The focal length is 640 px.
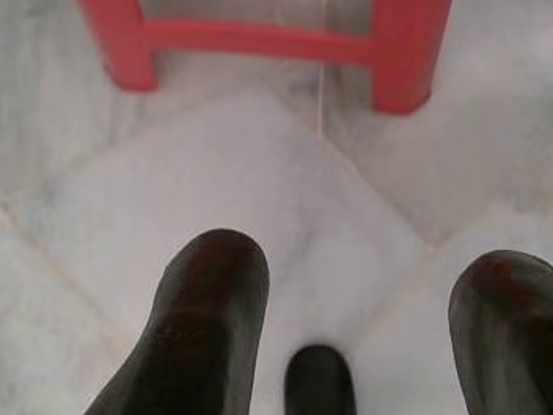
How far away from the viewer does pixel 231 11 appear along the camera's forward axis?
0.702 meters

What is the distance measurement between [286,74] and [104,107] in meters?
0.196

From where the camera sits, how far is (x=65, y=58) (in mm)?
703

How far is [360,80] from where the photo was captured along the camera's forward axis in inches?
26.82

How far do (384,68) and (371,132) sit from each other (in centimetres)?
10.5

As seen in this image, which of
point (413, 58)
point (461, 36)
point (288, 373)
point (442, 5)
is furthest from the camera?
point (461, 36)

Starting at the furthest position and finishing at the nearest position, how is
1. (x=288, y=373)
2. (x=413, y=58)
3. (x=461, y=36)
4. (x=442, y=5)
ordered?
(x=461, y=36) → (x=288, y=373) → (x=413, y=58) → (x=442, y=5)

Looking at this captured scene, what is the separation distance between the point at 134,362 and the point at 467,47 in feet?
2.244

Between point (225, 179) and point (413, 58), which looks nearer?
point (413, 58)

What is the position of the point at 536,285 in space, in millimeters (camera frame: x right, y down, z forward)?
(37, 11, 88)

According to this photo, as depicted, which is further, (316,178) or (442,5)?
(316,178)

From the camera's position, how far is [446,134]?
670 millimetres

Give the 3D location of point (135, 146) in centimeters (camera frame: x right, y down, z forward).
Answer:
(-14.8, -6.3, 68.3)

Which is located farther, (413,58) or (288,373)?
(288,373)

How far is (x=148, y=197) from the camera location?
2.208ft

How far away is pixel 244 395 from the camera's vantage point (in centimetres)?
7.4

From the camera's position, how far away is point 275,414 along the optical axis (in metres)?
0.635

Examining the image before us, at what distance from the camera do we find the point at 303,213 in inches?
26.06

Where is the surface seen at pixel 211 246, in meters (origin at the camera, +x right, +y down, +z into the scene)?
(-0.009, 0.006, 0.092)

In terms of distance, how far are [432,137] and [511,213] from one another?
11.4 cm

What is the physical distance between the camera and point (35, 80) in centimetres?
70.1

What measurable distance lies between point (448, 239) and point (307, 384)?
0.208 meters

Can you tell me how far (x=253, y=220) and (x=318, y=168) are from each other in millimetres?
86
